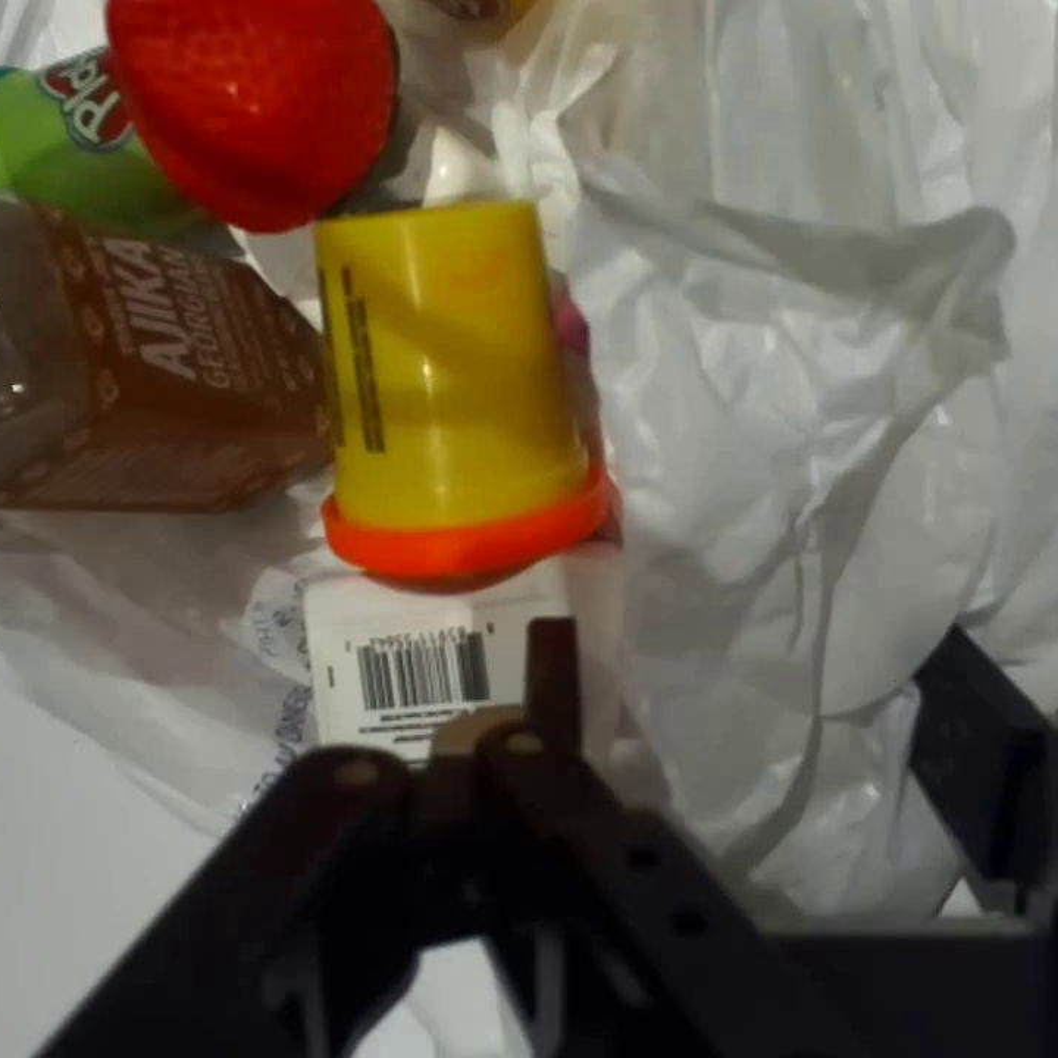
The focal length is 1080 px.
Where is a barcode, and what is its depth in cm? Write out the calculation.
Location: (422, 670)
Edge pixels: (419, 634), (427, 706)
Apparent size = sqrt((427 - 419)**2 + (706 - 634)**2) = 72 px
Actual size ~ 1.3 cm
Distance from the camera = focal length * actual size / apparent size = 1080 * 1.3 / 72 = 19.5 cm
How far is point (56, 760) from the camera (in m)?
0.289
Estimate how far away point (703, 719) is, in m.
0.158
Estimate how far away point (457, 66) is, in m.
0.208
